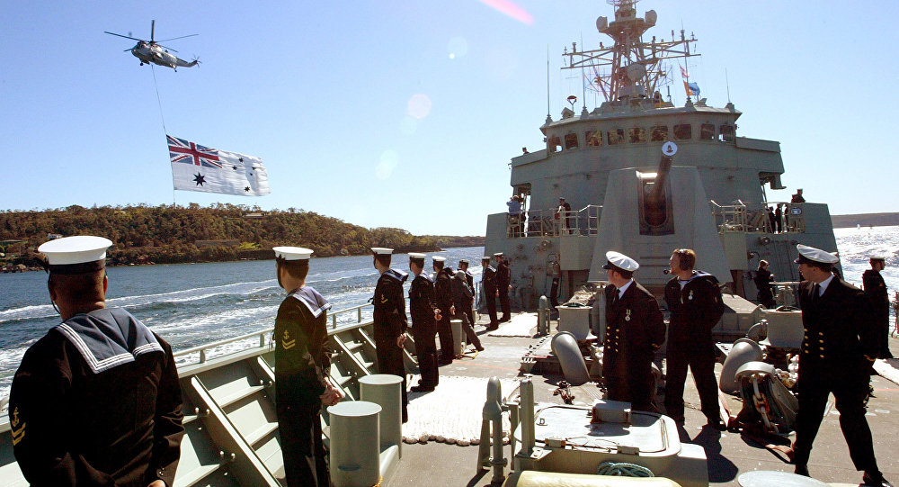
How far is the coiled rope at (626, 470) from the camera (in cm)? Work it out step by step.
Edges: (597, 469), (652, 472)
Real size ≈ 23.2 cm
Size in pixels = √((652 - 597)² + (472 - 469)²) = 55 px
Focal length ≈ 540 px
Depth = focal length · real size / size in pixels = 540 · 23.2 / 55 = 227.8 cm
